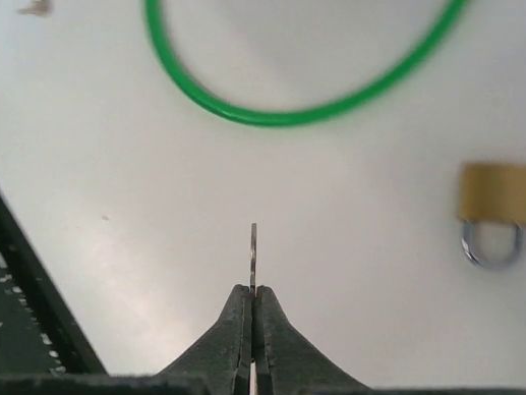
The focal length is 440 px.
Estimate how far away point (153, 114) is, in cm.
37.4
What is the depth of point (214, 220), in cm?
34.8
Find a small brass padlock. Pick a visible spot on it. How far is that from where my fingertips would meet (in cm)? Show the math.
Where the fingertips would meet: at (254, 294), depth ≈ 14.9 cm
Small brass padlock: at (499, 195), depth ≈ 28.9 cm
Forward = object depth - fingertip depth = 28.9 - 14.9 = 14.0 cm
Right of the fingertips ≈ 16.1 cm
Down from the fingertips ≈ -4.9 cm
Distance = √(forward² + right² + down²) = √(14.0² + 16.1² + (-4.9)²) = 21.9 cm
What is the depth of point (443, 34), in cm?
32.0
